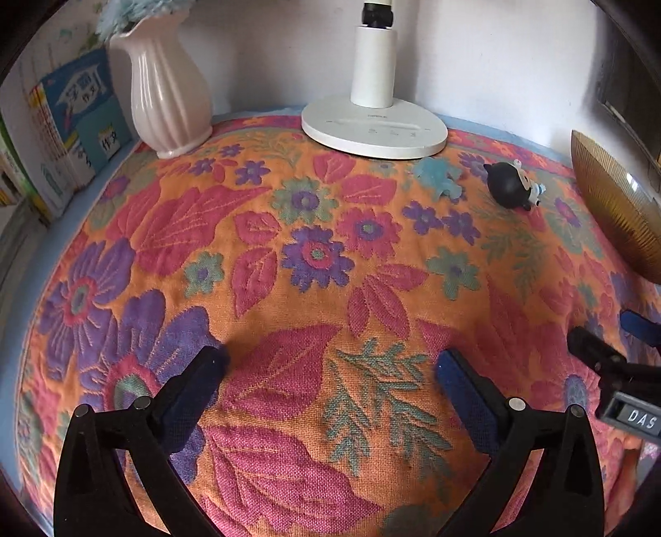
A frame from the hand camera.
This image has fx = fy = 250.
Euclidean distance the round column @ x=374, y=127 to the pale pink fluted ceramic vase @ x=169, y=98 (m): 0.205
point x=280, y=412 vs the pale pink fluted ceramic vase @ x=169, y=98 nearer: point x=280, y=412
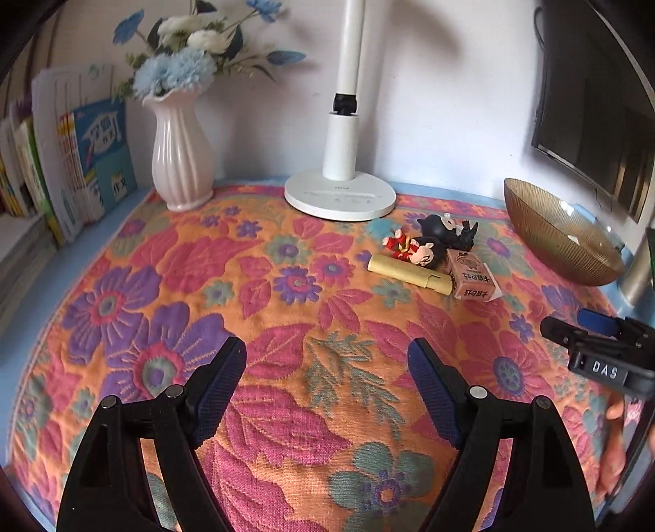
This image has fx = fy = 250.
Euclidean distance the white lamp @ x=341, y=192 to the pink ribbed vase @ x=182, y=152 (m): 0.217
the white lamp @ x=341, y=192 vs the floral cloth @ x=287, y=311 nearer: floral cloth
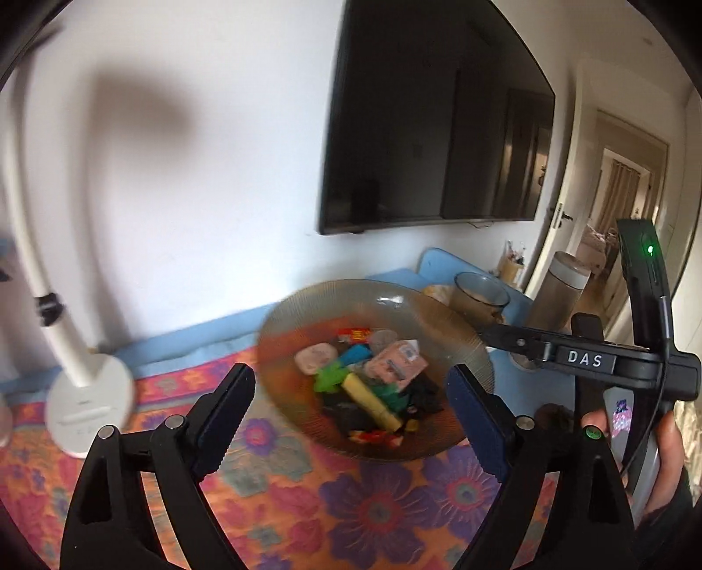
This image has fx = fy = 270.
Euclidean distance point x=300, y=79 to point x=407, y=344 (m): 0.388
the pink box @ x=397, y=362 vs point x=296, y=490 nearer: point x=296, y=490
